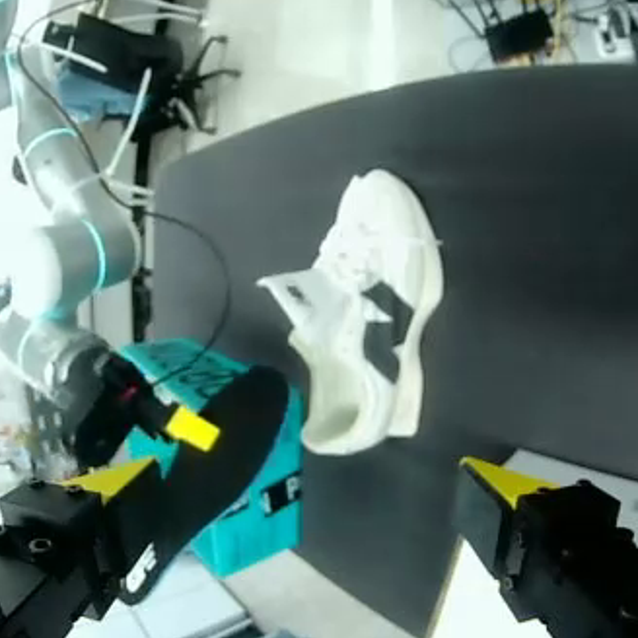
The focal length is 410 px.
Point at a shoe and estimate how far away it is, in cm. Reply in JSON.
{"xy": [364, 300], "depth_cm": 37.5}
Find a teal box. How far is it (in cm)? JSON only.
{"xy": [261, 524], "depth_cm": 55.4}
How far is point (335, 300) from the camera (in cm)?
35.9
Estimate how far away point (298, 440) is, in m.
0.584
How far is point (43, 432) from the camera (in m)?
2.398
